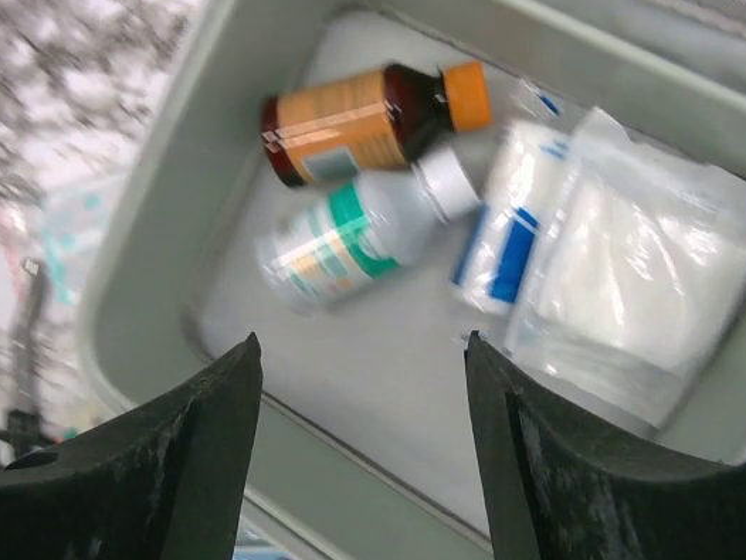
What would the orange cap at 464,80 measure tip to tip? (Unit: millimetres) Roughly is fine. 27
Does a 30mm opening suffice to grasp the orange cap at 464,80 across its width? True or false? true
Is the white packet at 651,254's width under 200mm? True or false? true
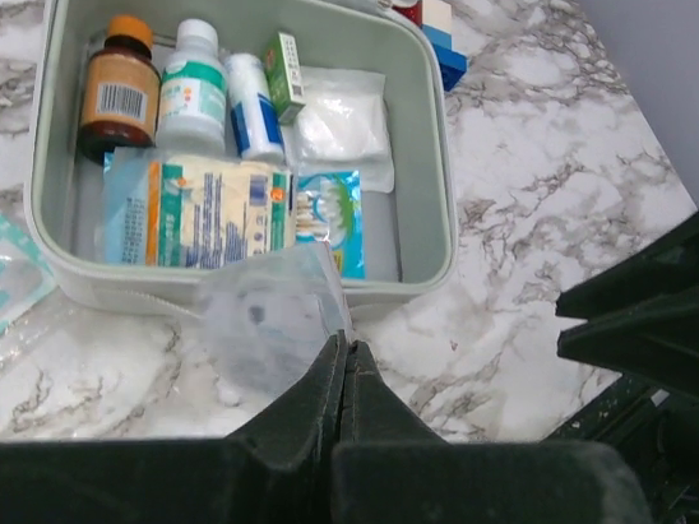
What would the small green box at 281,60 measure tip to tip? (Unit: millimetres) Roughly is fine. 64
Does a 70mm opening suffice to grasp the white bottle at 193,89 across its width? True or false? true
